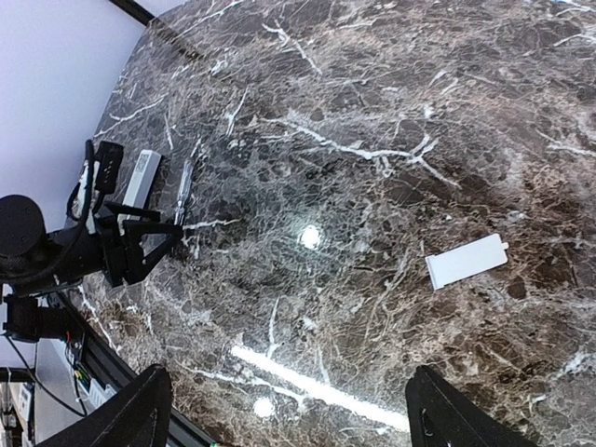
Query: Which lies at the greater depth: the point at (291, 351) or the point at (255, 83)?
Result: the point at (255, 83)
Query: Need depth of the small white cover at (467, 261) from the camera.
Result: around 8.5 in
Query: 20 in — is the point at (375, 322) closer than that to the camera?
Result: yes
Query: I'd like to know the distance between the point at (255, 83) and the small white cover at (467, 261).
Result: around 12.6 in
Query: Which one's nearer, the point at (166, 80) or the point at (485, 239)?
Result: the point at (485, 239)
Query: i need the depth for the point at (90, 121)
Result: around 25.8 in
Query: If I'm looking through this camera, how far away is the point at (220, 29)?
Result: around 18.4 in
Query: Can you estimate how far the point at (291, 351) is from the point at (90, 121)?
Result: around 28.5 in
